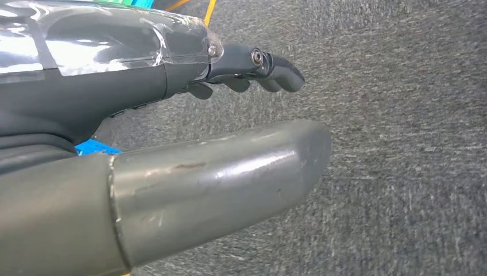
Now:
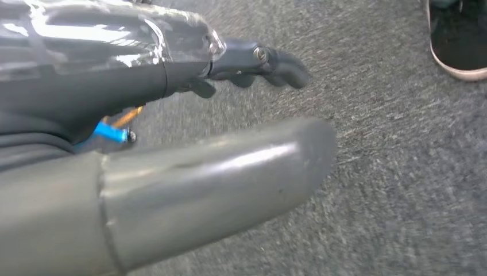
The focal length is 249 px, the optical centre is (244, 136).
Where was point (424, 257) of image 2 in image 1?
out of view
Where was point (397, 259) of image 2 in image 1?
out of view
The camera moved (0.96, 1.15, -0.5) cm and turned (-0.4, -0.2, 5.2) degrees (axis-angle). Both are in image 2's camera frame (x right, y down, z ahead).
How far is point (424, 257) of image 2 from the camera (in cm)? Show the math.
In image 1: out of view, so can't triangulate
Estimated depth ≈ 31.8 cm
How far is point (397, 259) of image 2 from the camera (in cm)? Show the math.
In image 1: out of view, so can't triangulate
Estimated depth ≈ 33.1 cm
